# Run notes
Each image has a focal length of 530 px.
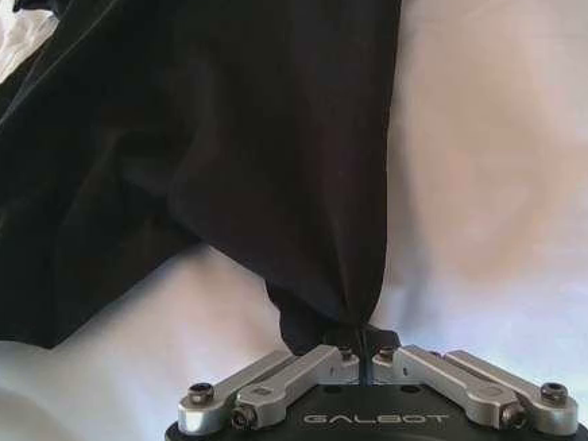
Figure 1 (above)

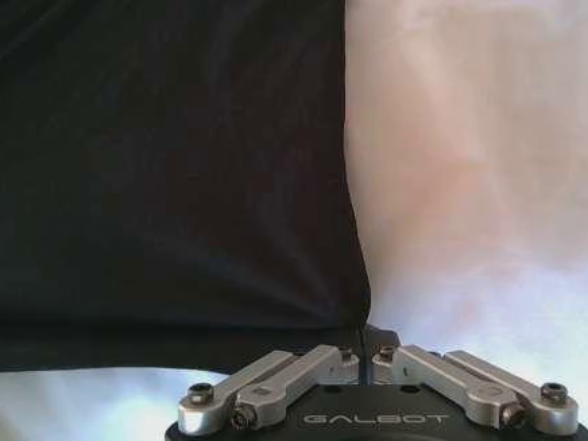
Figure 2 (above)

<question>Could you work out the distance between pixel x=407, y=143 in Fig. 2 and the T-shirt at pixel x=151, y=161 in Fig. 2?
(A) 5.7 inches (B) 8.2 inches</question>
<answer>(A) 5.7 inches</answer>
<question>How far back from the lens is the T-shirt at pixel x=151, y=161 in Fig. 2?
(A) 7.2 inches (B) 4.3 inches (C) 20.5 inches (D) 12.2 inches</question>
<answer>(D) 12.2 inches</answer>
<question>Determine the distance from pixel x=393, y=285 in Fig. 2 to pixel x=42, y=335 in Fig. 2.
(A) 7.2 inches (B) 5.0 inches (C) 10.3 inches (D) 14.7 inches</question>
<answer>(A) 7.2 inches</answer>
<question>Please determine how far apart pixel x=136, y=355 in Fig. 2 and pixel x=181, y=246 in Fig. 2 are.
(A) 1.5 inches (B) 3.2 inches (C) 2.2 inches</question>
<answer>(C) 2.2 inches</answer>
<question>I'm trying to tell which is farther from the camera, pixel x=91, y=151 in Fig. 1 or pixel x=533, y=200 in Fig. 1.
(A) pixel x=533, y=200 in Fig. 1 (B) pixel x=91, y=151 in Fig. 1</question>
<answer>(B) pixel x=91, y=151 in Fig. 1</answer>
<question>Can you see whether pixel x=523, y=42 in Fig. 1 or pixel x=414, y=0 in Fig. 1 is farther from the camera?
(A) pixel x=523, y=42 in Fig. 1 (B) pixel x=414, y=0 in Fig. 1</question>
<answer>(B) pixel x=414, y=0 in Fig. 1</answer>
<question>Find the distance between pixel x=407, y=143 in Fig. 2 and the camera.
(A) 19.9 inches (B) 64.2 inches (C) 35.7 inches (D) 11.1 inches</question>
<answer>(D) 11.1 inches</answer>
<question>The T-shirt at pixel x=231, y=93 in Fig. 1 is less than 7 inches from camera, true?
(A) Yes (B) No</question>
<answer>(B) No</answer>
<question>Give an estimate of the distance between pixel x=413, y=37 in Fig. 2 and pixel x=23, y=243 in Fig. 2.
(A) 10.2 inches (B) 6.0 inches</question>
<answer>(A) 10.2 inches</answer>
